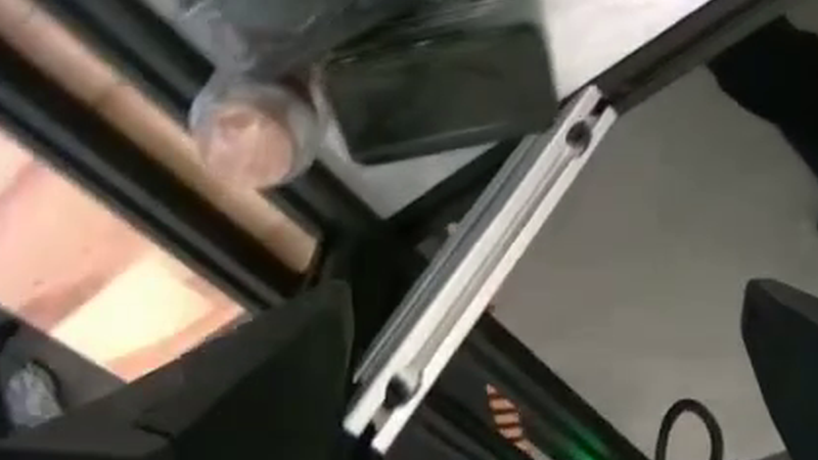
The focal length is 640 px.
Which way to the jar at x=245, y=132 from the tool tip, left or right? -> Left
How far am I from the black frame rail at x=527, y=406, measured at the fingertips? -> Approx. 24.5 centimeters
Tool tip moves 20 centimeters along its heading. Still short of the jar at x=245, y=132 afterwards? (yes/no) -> No
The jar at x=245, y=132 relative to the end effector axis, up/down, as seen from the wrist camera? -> Up by 0.8 centimeters
